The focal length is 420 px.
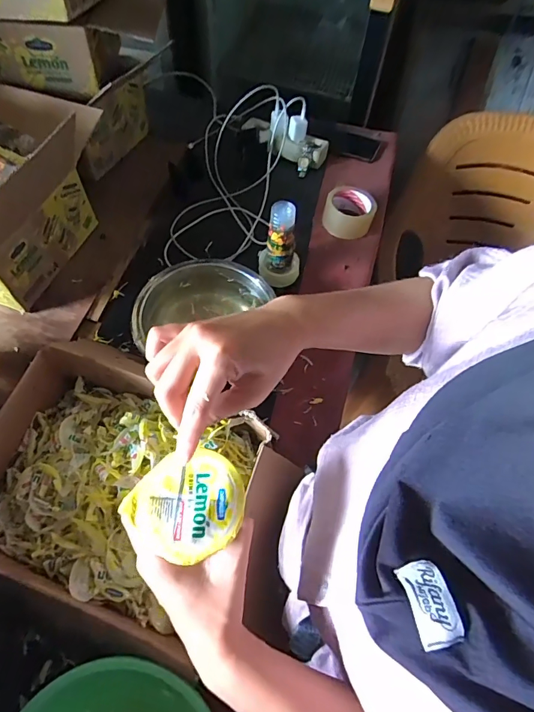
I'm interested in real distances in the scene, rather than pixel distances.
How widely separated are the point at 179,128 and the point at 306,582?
1.213m

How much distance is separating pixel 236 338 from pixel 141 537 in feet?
0.493

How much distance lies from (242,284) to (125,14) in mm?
643

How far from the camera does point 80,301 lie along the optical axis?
0.739m

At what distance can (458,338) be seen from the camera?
1.107 ft

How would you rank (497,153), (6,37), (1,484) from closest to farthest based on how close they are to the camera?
1. (1,484)
2. (6,37)
3. (497,153)

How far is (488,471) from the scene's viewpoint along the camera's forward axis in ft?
0.722

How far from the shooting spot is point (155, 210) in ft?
2.814

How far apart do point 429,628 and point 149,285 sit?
0.600 meters

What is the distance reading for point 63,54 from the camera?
756 millimetres

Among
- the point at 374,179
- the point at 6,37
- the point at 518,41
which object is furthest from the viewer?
the point at 518,41

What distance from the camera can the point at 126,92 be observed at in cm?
86.3

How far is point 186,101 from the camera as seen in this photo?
1.112 metres

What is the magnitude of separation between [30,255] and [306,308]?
576 millimetres

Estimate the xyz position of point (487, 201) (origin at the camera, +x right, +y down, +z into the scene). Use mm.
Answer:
(619, -437, 1208)

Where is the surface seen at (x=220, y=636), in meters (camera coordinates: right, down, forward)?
(-0.031, 0.187, 0.275)

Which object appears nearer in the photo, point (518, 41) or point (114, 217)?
point (114, 217)

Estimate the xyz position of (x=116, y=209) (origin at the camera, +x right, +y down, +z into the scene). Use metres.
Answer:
(-0.302, -0.293, 0.823)

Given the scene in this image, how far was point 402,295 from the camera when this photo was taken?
376 mm

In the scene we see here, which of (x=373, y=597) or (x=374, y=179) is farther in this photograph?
(x=374, y=179)

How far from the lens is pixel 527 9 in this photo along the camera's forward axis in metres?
1.396

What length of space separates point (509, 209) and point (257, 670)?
1.321 meters

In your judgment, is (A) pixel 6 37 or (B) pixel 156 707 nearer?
(B) pixel 156 707
